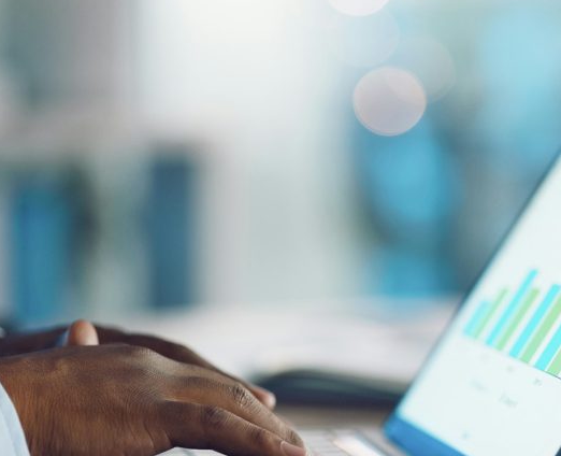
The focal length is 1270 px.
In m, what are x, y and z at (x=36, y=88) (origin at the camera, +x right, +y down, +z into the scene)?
(-0.56, -0.32, 2.95)

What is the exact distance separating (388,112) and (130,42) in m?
0.99

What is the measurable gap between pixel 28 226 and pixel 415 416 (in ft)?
7.81

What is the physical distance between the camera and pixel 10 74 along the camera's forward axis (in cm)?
297

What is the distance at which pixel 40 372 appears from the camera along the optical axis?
2.18 ft

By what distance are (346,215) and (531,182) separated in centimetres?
61

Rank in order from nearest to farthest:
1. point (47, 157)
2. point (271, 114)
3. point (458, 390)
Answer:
point (458, 390), point (47, 157), point (271, 114)

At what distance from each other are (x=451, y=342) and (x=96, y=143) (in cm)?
225

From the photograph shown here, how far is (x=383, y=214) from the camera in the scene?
162 inches

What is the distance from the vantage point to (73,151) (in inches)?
122

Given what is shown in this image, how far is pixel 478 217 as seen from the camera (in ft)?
13.5

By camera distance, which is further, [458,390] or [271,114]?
[271,114]

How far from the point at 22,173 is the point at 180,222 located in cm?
44

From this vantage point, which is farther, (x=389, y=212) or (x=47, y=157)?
(x=389, y=212)

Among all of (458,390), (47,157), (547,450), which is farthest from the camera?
(47,157)

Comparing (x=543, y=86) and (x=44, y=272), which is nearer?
(x=44, y=272)

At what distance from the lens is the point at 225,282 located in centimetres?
327

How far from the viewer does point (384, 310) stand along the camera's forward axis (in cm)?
171

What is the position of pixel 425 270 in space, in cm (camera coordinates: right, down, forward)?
(47, 14, 415)

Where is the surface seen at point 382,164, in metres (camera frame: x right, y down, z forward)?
(0.32, -0.20, 4.05)

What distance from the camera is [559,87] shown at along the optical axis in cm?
414

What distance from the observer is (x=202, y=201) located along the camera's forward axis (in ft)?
10.7

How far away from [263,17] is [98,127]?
1.10m
